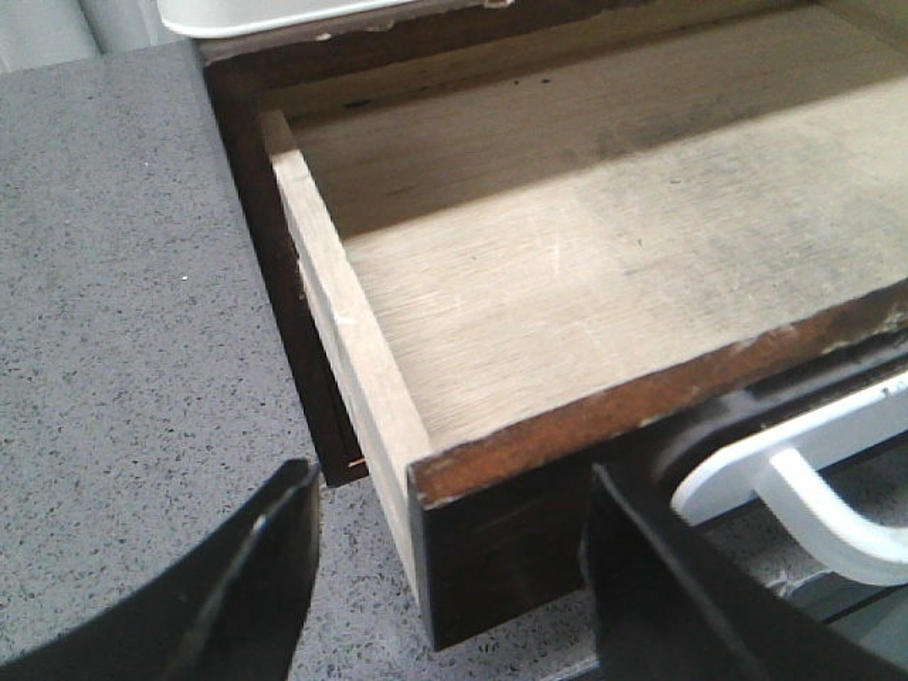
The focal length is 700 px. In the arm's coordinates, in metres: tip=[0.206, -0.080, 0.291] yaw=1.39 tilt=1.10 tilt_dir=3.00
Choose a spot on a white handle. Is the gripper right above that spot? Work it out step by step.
White handle: at (868, 552)
Where the gripper would land: (452, 510)
Offset right in the picture ≈ 0.073 m
Offset up in the picture ≈ -0.001 m
Picture right, in the arm's axes = (cos(yaw), sin(yaw)) = (cos(1.39), sin(1.39)) = (0.180, 0.984)
Picture up, in the arm's axes = (-sin(yaw), cos(yaw)) = (-0.984, 0.180)
Move = offset right · picture right + offset up · picture up = 0.073 · (0.180, 0.984) + (-0.001) · (-0.984, 0.180) = (0.014, 0.072) m
Target = tip + move = (0.206, -0.080) + (0.014, 0.072) = (0.220, -0.008) m
Length of the move = √(0.014² + 0.072²) = 0.073 m
Lined up (within 0.02 m)? 0.073 ≥ 0.02, so no
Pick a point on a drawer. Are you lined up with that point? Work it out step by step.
Drawer: at (575, 230)
Where the gripper would land: (452, 510)
Offset right in the picture ≈ 0.043 m
Offset up in the picture ≈ 0.143 m
Picture right, in the arm's axes = (cos(yaw), sin(yaw)) = (cos(1.39), sin(1.39)) = (0.180, 0.984)
Picture up, in the arm's axes = (-sin(yaw), cos(yaw)) = (-0.984, 0.180)
Move = offset right · picture right + offset up · picture up = 0.043 · (0.180, 0.984) + 0.143 · (-0.984, 0.180) = (-0.133, 0.068) m
Target = tip + move = (0.206, -0.080) + (-0.133, 0.068) = (0.073, -0.012) m
Length of the move = √((-0.133)² + 0.068²) = 0.149 m
Lined up (within 0.02 m)? 0.149 ≥ 0.02, so no
